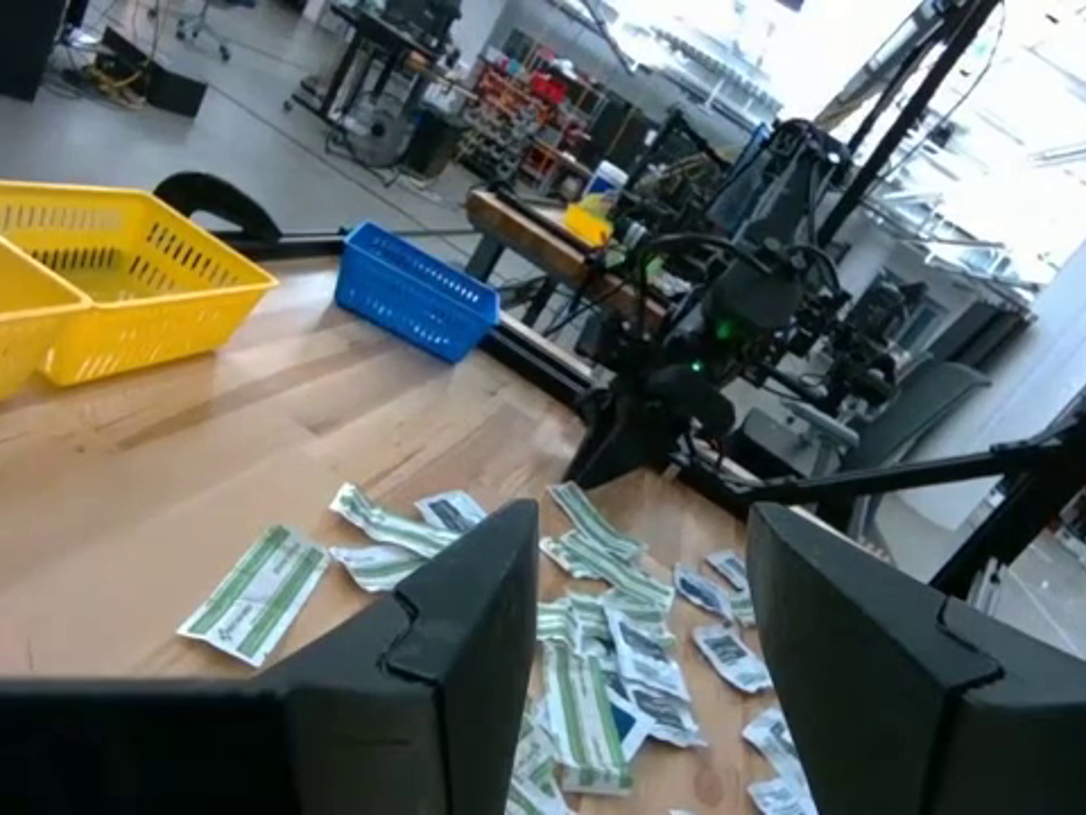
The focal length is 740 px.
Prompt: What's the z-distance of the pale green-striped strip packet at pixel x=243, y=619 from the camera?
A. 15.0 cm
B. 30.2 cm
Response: B. 30.2 cm

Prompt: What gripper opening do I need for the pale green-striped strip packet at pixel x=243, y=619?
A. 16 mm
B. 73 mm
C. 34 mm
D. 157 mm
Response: C. 34 mm

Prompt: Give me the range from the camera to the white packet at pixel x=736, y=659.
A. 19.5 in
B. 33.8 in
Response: A. 19.5 in

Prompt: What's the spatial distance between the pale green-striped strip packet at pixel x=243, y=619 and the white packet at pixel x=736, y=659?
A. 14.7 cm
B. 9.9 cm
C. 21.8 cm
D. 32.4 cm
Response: D. 32.4 cm

